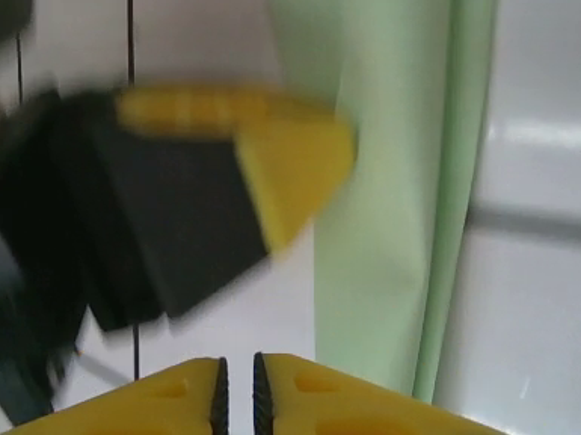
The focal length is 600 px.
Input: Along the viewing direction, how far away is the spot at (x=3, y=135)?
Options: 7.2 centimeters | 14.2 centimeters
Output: 14.2 centimeters
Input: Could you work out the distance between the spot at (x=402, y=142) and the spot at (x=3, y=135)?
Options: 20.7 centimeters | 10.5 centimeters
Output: 10.5 centimeters
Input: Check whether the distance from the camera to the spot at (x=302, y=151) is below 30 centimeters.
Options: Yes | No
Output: Yes
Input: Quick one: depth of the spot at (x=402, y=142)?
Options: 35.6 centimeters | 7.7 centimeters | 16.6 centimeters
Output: 16.6 centimeters
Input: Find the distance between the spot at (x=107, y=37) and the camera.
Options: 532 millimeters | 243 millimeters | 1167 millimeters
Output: 243 millimeters
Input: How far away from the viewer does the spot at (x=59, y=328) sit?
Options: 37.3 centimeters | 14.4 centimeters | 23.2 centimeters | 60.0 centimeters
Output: 14.4 centimeters
